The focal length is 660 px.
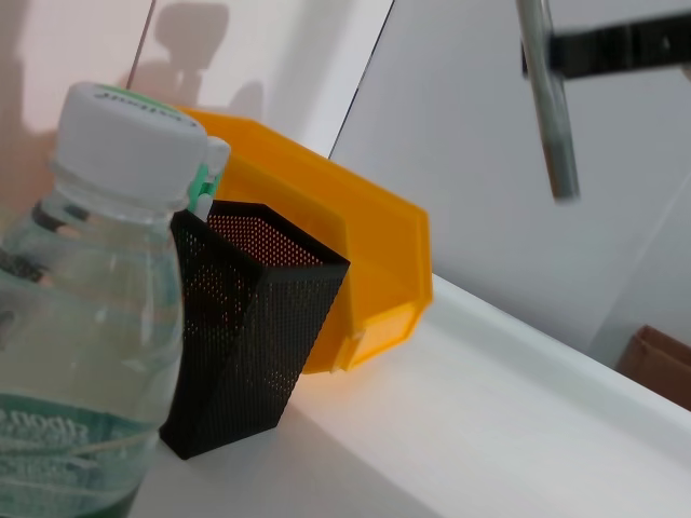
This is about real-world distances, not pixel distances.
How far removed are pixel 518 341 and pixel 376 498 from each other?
396mm

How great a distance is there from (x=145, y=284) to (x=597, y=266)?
2.376ft

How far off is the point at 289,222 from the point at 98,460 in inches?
8.81

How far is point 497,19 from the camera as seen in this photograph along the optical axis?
794 millimetres

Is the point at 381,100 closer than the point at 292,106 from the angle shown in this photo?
No

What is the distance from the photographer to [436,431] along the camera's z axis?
45.5cm

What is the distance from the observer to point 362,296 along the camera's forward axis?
0.504 meters

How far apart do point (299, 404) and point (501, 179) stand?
50.2 centimetres

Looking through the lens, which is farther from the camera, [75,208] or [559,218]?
[559,218]

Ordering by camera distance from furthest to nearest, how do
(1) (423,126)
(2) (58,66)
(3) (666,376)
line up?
(3) (666,376), (1) (423,126), (2) (58,66)

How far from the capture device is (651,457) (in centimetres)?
56.6

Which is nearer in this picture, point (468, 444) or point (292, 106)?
point (468, 444)

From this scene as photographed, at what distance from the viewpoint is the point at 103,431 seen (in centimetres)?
15.7

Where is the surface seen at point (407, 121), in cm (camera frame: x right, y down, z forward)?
(9.0, -18.3, 85.7)

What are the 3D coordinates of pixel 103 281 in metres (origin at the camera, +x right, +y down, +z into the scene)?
(-0.054, 0.004, 0.151)

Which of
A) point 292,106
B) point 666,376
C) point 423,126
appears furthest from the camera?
point 666,376

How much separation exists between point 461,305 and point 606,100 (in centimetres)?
28.7

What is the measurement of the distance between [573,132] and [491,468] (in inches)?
18.87

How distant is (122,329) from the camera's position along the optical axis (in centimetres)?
15.5

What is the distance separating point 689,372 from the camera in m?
2.381

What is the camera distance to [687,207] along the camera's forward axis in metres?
2.612

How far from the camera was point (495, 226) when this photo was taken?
83.1cm

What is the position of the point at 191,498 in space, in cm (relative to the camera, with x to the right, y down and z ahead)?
(-6.7, 10.8, 30.3)
